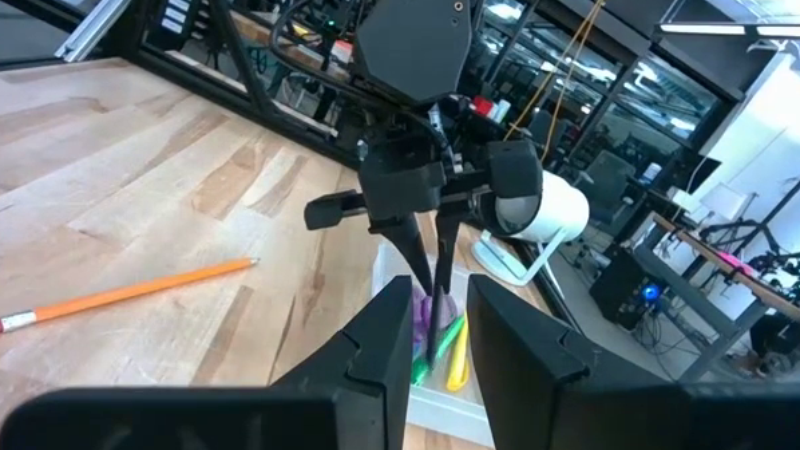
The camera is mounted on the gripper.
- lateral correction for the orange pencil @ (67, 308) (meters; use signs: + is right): -0.215
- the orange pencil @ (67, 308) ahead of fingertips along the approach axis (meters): 0.126
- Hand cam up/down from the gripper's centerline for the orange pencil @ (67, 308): down
